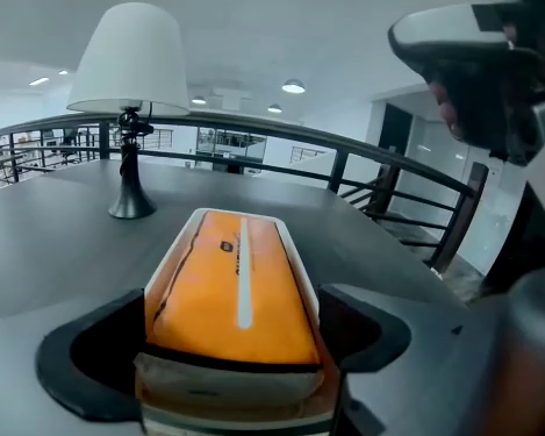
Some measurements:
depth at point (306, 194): 2.3 feet
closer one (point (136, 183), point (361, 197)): Point (136, 183)
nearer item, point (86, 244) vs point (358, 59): Point (86, 244)
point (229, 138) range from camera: 21.8 feet
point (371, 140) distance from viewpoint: 10.6 feet
